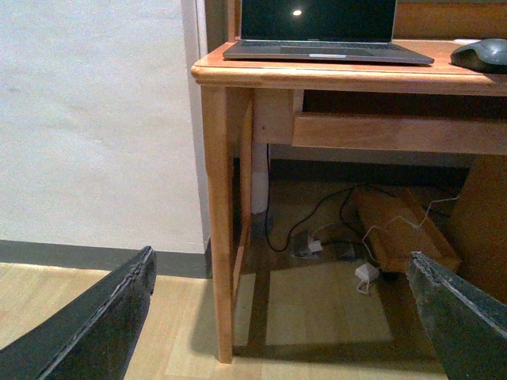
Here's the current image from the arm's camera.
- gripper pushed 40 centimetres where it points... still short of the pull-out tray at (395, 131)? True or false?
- false
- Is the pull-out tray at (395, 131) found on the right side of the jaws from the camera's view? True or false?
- true
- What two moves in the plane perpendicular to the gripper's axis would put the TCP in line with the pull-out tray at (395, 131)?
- 18.9 centimetres to the right, then 7.3 centimetres down
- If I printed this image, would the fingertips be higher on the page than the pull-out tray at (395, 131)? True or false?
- false
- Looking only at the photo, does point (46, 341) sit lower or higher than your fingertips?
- lower
